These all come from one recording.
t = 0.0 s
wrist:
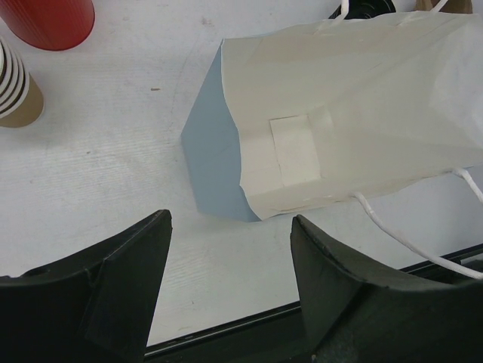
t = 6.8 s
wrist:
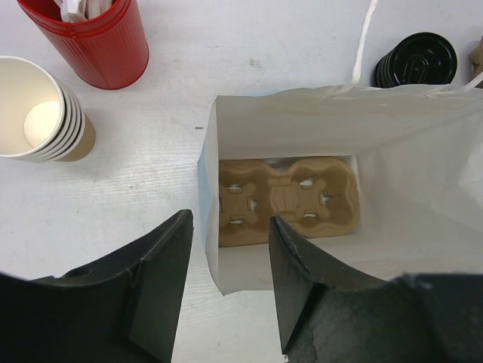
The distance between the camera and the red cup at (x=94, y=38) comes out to 11 inches.
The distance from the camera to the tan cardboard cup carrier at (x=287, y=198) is 16 inches.
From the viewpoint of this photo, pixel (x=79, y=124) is 12 inches away.
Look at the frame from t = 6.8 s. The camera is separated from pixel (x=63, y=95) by 11 inches.
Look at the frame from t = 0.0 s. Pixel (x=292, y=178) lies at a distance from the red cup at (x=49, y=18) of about 14 inches.
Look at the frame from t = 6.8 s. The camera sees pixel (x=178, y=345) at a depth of 16 inches.
